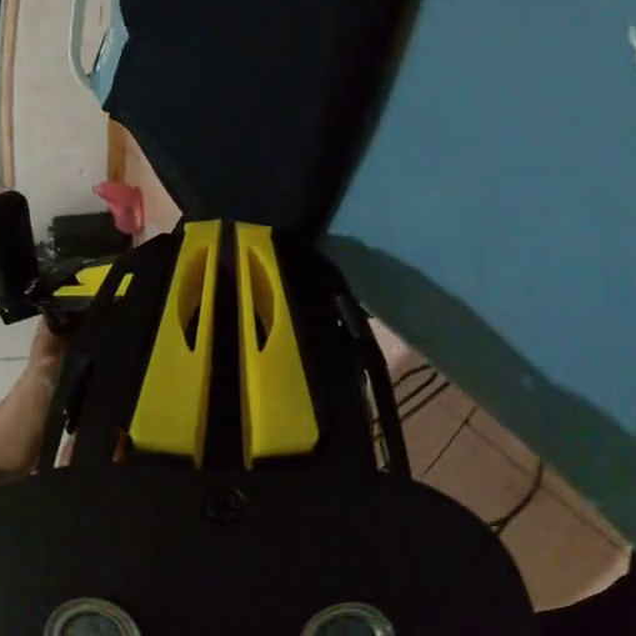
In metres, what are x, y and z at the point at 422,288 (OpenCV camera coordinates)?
(0.046, -0.012, 0.156)

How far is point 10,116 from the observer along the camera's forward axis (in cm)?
161.5

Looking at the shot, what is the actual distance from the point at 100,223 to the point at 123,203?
0.474 meters

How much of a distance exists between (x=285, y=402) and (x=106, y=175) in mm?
3187

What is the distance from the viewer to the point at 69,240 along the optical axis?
7.147ft

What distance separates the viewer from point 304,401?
0.243ft

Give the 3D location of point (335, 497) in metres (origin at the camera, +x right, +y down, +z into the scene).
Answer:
(0.004, 0.030, 0.056)

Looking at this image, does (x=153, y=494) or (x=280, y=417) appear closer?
(x=153, y=494)

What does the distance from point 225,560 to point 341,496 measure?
0.021m

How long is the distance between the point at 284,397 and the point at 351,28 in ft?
0.528

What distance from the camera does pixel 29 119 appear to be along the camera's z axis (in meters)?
1.725

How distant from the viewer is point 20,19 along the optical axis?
4.039 feet

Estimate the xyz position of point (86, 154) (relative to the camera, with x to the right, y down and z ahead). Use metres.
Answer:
(-1.843, -1.291, 2.210)

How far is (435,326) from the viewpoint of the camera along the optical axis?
0.506 ft

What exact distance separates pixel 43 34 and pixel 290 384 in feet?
9.985

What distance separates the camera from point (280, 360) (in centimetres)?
7.8

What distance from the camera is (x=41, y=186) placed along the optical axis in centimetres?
210.6

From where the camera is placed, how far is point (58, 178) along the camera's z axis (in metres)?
2.158

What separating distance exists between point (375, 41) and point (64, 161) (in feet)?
9.962
